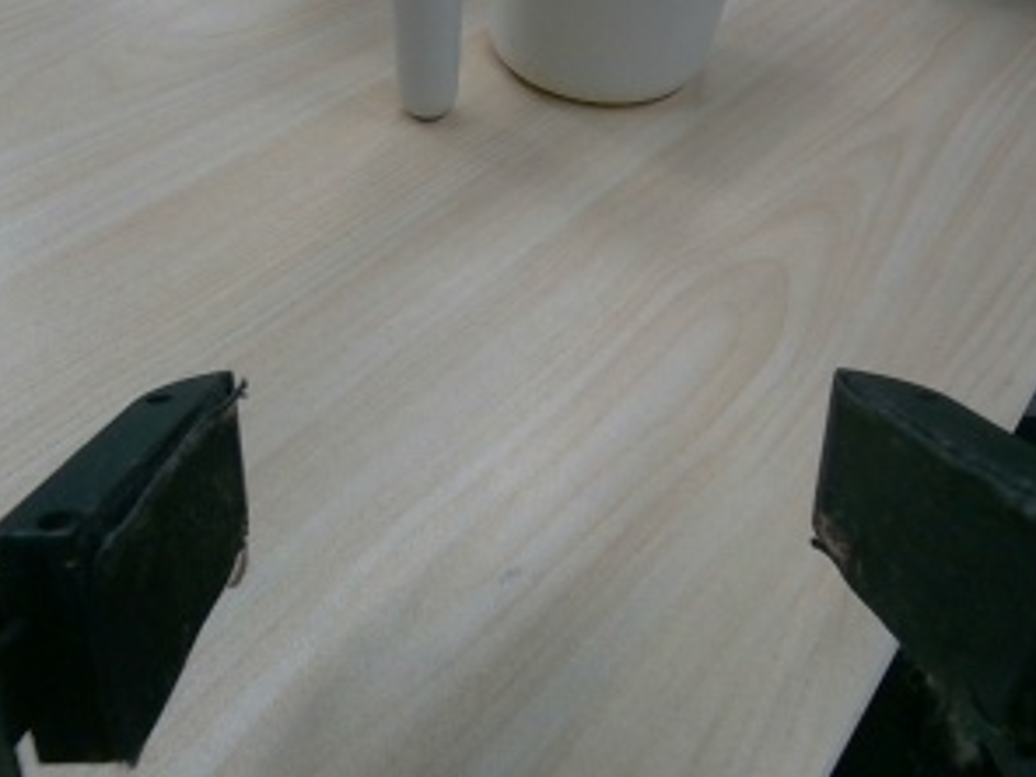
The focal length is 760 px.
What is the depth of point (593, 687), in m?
0.127
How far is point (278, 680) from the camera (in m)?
0.125
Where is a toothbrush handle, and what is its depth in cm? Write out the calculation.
Pixel: (425, 78)
Edge pixels: (397, 28), (460, 28)
Span in the image = 460 - 397 = 63 px
Physical span: about 1.7 cm
Distance from the camera = focal length * physical span / span in the image = 760 * 1.7 / 63 = 20.5 cm
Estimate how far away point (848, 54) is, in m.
0.259
